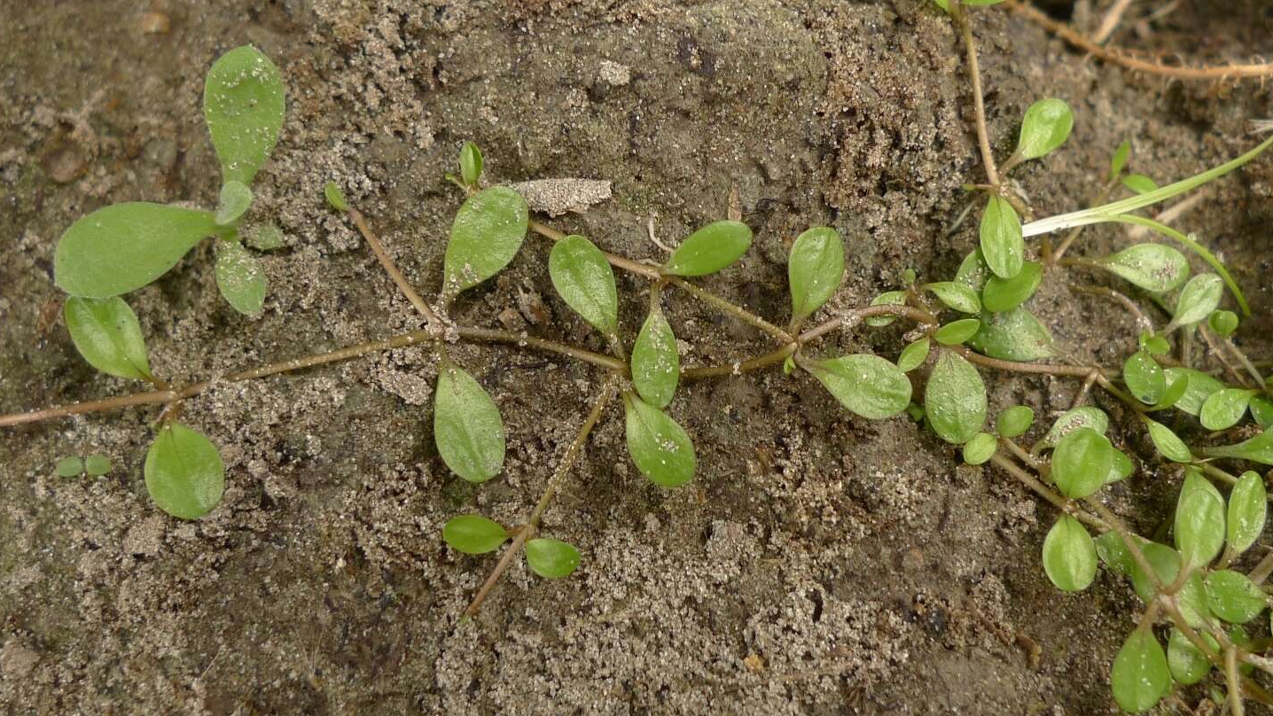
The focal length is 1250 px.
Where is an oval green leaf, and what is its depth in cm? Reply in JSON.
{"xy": [125, 247], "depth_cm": 11.9}
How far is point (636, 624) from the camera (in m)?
0.116
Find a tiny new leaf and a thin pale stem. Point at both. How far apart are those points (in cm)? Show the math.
Tiny new leaf: at (244, 111), depth ≈ 12.0 cm
Thin pale stem: at (231, 380), depth ≈ 12.1 cm
Offset across the image ≈ 2.6 cm
Depth offset = 12.1 - 12.0 = 0.1 cm
Total distance = √(offset across the image² + depth offset²) = √(2.6² + 0.1²) = 2.6 cm
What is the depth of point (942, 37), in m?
0.129
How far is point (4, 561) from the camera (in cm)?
11.9
